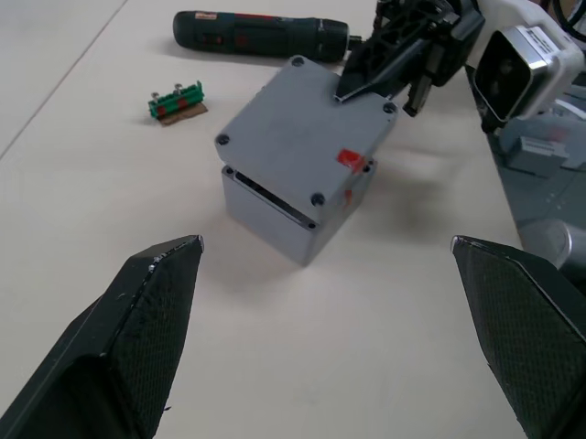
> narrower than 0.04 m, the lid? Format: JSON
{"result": false}
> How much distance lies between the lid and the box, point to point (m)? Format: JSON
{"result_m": 0.043}
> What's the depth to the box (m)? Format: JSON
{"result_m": 0.198}
